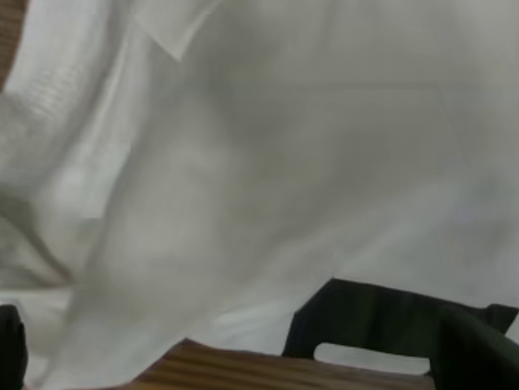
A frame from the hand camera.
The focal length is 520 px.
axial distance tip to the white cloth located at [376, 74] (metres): 0.092
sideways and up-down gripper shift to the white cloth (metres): 0.047 to the right / 0.020 up
